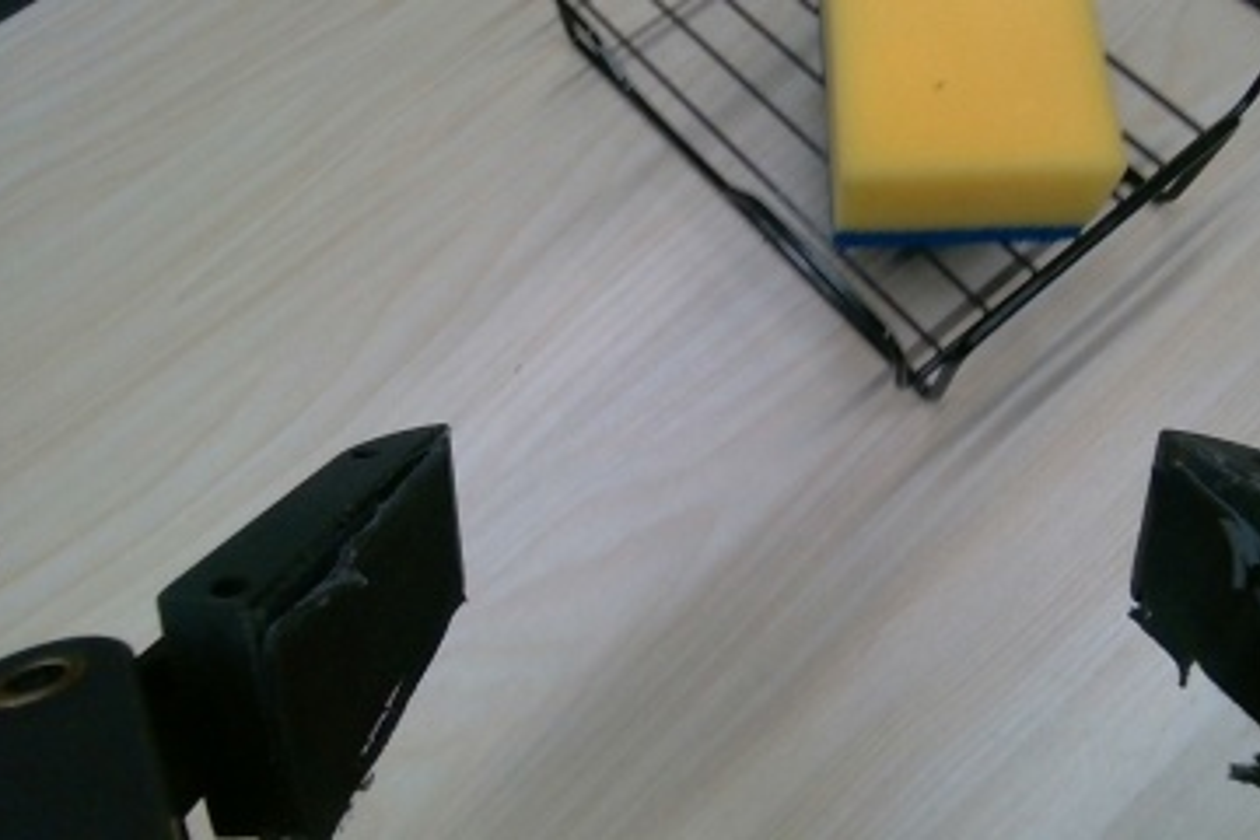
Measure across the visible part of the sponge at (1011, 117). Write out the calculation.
Physical size ≈ 7.0 cm
Edges: (830, 124), (1113, 114)
Size in the image = √((1113 - 830)² + (124 - 114)²) = 283 px
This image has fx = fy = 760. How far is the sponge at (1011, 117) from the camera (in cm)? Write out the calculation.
Distance from the camera = focal length × physical size / size in the image = 760 × 7.0 / 283 = 18.8 cm
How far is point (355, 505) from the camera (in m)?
0.074
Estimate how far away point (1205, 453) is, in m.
0.083
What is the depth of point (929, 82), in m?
0.193
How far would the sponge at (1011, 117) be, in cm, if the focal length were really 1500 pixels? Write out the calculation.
Distance from the camera = focal length × physical size / size in the image = 1500 × 7.0 / 283 = 37.1 cm
